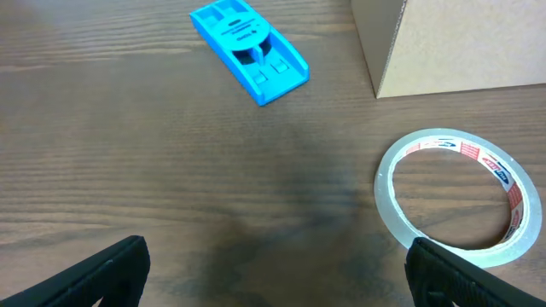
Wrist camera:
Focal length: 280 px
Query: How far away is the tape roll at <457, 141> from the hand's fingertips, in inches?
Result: 6.5 in
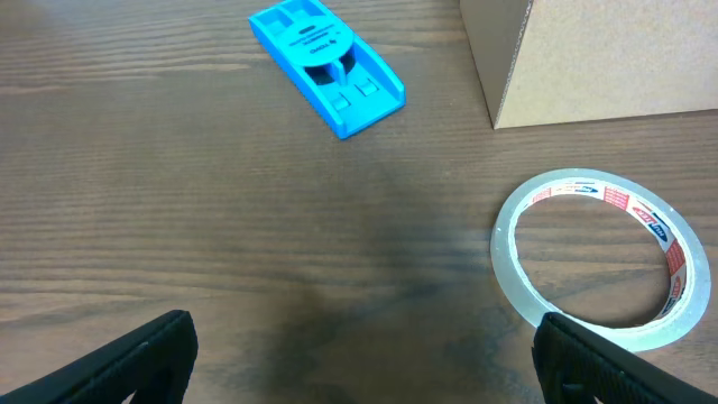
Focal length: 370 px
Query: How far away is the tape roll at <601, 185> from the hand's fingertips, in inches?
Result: 6.5 in
